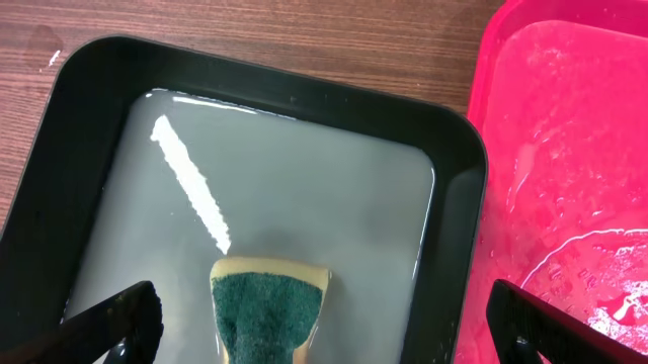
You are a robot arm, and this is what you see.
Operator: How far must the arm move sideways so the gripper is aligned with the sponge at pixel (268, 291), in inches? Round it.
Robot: About 1in left.
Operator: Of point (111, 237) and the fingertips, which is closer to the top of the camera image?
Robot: Point (111, 237) is closer to the top edge than the fingertips.
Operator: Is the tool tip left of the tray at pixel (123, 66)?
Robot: no
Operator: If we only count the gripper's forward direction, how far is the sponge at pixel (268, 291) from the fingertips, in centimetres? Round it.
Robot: That'd be 3cm.
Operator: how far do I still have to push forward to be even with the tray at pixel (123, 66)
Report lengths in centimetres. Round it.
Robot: About 10cm, forward only.
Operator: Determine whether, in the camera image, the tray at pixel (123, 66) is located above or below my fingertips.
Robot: The tray at pixel (123, 66) appears above the fingertips in the camera image.
